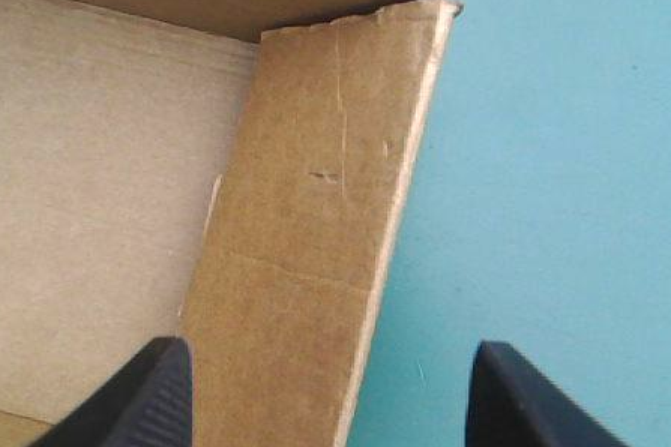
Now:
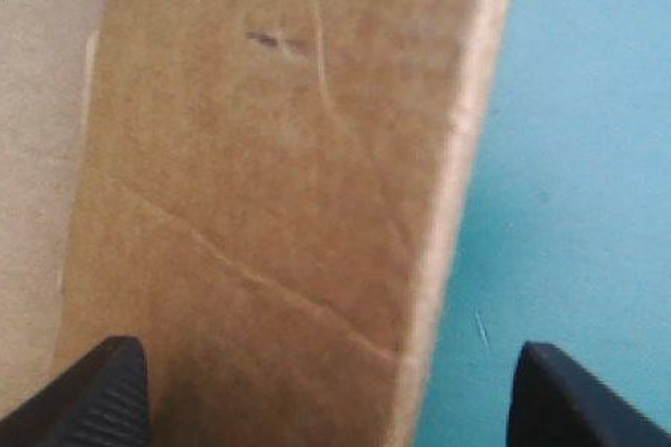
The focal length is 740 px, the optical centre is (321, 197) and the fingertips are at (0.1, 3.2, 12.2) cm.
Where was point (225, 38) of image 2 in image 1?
[298, 175]
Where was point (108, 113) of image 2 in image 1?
[224, 216]
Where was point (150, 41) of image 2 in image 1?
[256, 178]
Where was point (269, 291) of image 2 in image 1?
[312, 281]
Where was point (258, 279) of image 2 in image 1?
[307, 278]
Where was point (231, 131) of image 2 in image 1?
[298, 216]
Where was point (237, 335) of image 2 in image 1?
[295, 305]
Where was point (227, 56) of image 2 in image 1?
[298, 183]
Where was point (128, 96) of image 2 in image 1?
[238, 206]
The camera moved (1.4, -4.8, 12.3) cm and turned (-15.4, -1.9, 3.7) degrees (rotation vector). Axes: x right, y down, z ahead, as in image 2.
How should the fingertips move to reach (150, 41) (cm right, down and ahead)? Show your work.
In image 1: (256, 178)
Lens distortion: small
Corrected for the turn = (256, 178) rotated by (15.4, 1.9, -3.7) degrees = (271, -23)
Parallax in x = 271 - 150 = 121 px
Pixels from centre = 271 - 321 = -50 px
Depth = (focal length · move right - pixels from centre · move ahead) / parallax = (740 · 1.4 - (-50) · 12.3) / 121 = (1036 - (-615)) / 121 = 1651 / 121 = 13.6 cm
Right of the camera = (x - centre x) · depth / focal length = (150 - 321) · 13.6 / 740 = -3.1 cm
Down from the camera = (y - centre y) · depth / focal length = (41 - 197) · 13.6 / 740 = -2.9 cm
From the fingertips = (right, down, depth) - fingertips = (-3.1, -2.9, 13.6) - (0.1, 3.2, 12.2) = (-3.2, -6.1, 1.4) cm
If I closed now, would that point be between the fingertips? no
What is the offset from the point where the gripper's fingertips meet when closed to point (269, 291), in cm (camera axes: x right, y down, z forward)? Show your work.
In image 1: (312, 281)
Lens distortion: small
Corrected for the turn = (312, 281) rotated by (15.4, 1.9, -3.7) degrees = (336, 81)
Parallax in y = 81 - 291 = -210 px
Pixels from centre = 81 - 197 = -116 px
Depth = (focal length · move down - pixels from centre · move ahead) / parallax = (740 · (-4.8) - (-116) · 12.3) / (-210) = (-3552 - (-1426.8)) / (-210) = -2125.2 / (-210) = 10.1 cm
Right of the camera = (x - centre x) · depth / focal length = (269 - 321) · 10.1 / 740 = -0.7 cm
Down from the camera = (y - centre y) · depth / focal length = (291 - 197) · 10.1 / 740 = 1.3 cm
From the fingertips = (right, down, depth) - fingertips = (-0.7, 1.3, 10.1) - (0.1, 3.2, 12.2) = (-0.8, -1.9, -2.1) cm
If I closed now, would that point be between the fingertips? no
